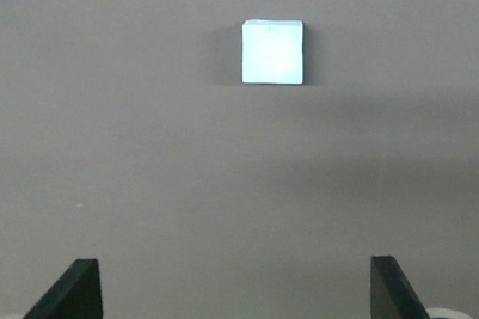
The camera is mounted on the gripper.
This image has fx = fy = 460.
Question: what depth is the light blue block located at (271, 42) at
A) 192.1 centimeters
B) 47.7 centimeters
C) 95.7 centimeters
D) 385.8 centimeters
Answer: B)

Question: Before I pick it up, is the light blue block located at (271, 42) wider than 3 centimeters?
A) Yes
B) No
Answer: A)

